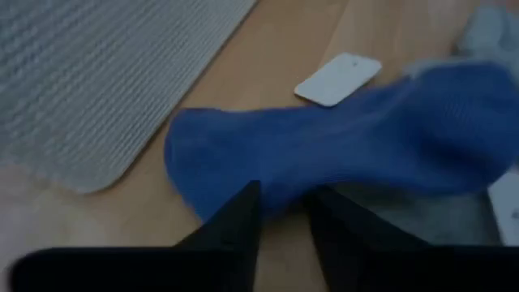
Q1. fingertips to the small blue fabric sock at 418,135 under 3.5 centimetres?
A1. nope

